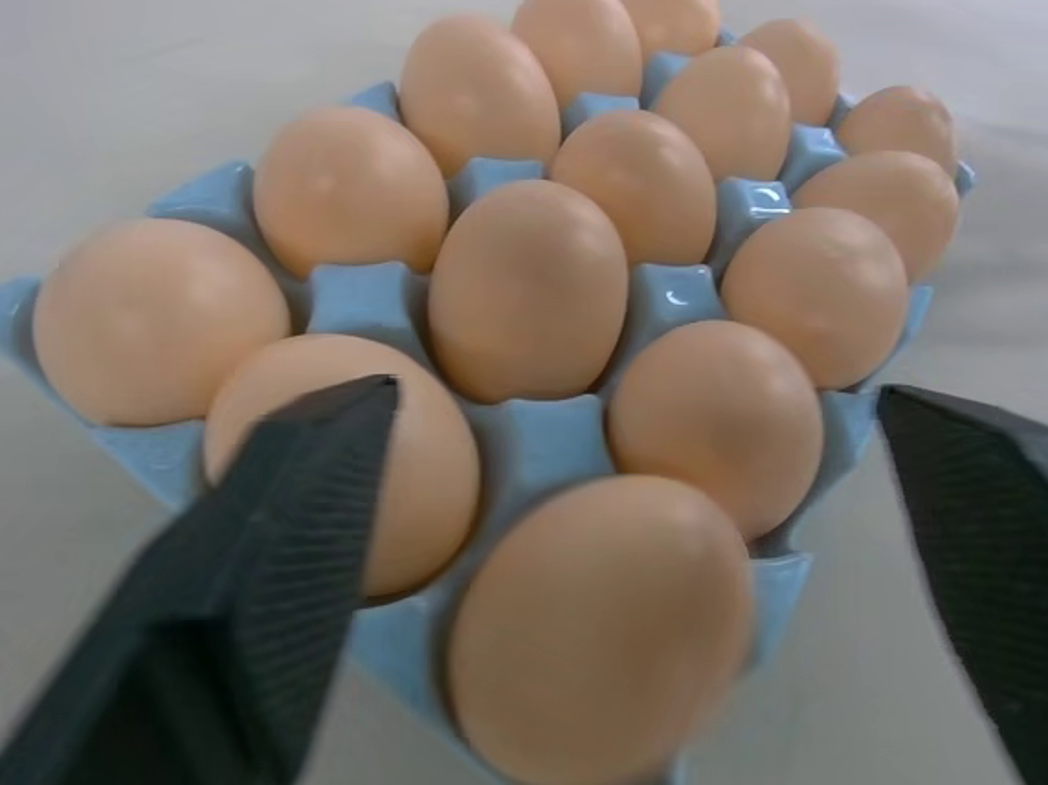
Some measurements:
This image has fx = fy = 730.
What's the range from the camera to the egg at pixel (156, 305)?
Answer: 11 centimetres
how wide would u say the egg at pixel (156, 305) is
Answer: 4 centimetres
